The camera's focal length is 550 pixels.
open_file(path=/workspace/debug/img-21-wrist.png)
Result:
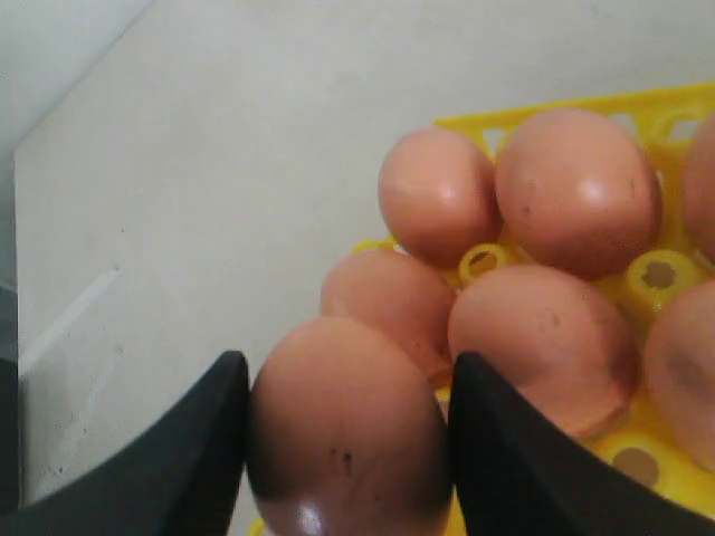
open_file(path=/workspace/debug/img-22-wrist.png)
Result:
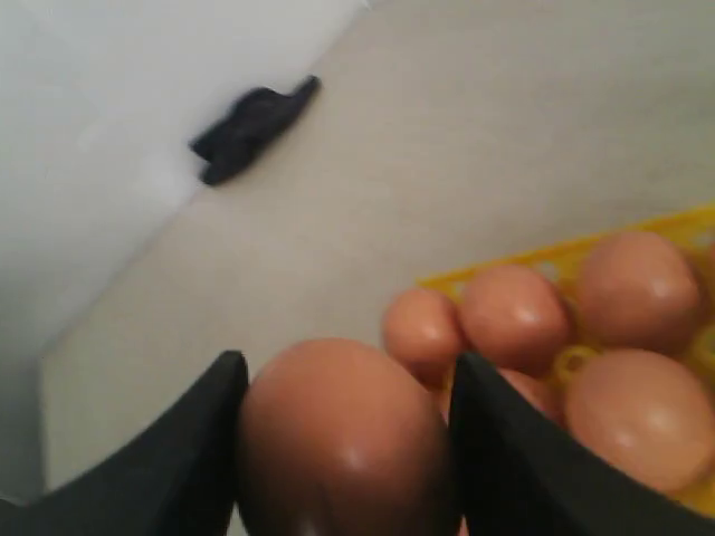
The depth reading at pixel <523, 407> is 9 centimeters.
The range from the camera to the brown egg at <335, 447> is 9 centimeters.
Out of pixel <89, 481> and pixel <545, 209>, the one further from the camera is pixel <545, 209>.
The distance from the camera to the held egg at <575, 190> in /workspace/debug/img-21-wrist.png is 15 centimeters.
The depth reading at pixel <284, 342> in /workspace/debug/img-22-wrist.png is 43 centimeters.
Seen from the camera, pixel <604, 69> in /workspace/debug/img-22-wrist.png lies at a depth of 40 centimeters.
